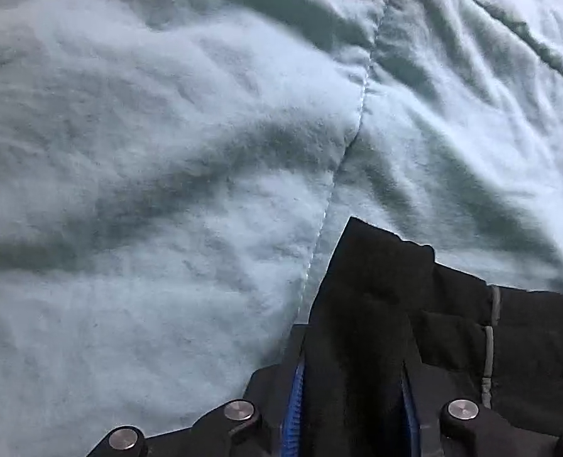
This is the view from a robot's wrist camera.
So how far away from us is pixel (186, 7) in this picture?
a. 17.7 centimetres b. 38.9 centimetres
a.
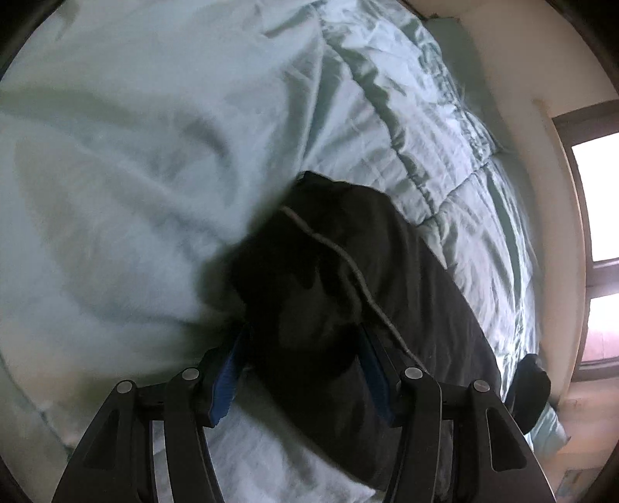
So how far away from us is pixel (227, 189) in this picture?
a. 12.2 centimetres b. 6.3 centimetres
a.
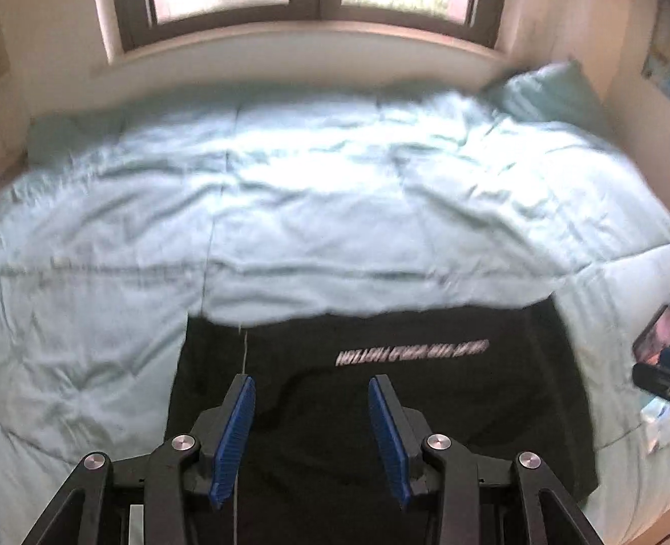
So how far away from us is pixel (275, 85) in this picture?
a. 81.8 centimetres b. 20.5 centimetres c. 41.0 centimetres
a.
